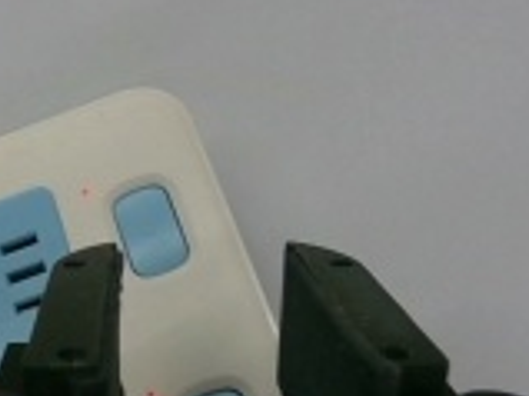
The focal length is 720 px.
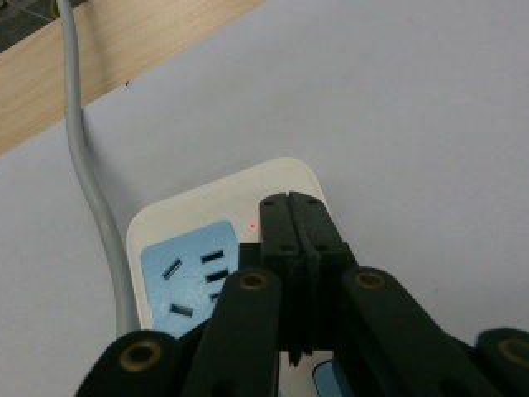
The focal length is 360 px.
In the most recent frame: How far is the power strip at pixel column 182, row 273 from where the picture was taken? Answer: The camera's distance to the power strip at pixel column 182, row 273 comes out to 0.118 m.
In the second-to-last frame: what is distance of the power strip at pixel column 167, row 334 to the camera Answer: The range from the camera to the power strip at pixel column 167, row 334 is 0.129 m.
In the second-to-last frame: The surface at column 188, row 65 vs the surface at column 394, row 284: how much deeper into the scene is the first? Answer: Depth-wise, the surface at column 188, row 65 exceeds the surface at column 394, row 284 by 0.025 m.
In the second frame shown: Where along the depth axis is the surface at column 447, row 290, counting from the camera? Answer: The depth of the surface at column 447, row 290 is 0.127 m.
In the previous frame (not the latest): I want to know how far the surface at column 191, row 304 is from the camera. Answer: The picture puts the surface at column 191, row 304 at a depth of 0.131 m.
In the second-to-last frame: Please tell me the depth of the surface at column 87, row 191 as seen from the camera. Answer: Along the camera's viewing axis, the surface at column 87, row 191 is 0.141 m out.
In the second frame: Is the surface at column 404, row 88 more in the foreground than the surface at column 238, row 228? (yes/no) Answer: no
